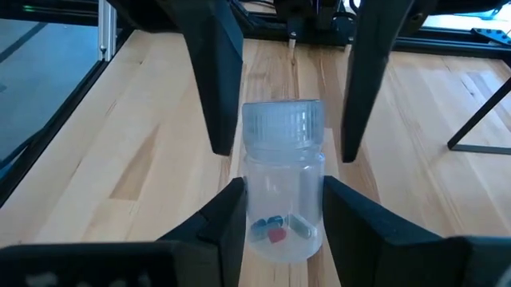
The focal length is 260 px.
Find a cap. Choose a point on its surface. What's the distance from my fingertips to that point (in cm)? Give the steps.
Where the fingertips would meet: pixel (286, 187), depth: about 10.9 cm
Cap: pixel (283, 123), depth: about 9.4 cm
Forward = object depth - fingertip depth = 9.4 - 10.9 = -1.5 cm
Right of the fingertips: about -0.2 cm
Down from the fingertips: about -2.6 cm
Straight-line distance = sqrt(forward^2 + right^2 + down^2) = sqrt((-1.5)^2 + (-0.2)^2 + (-2.6)^2) = 3.0 cm
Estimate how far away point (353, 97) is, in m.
0.096
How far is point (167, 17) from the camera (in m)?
0.108
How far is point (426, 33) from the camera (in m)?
0.524
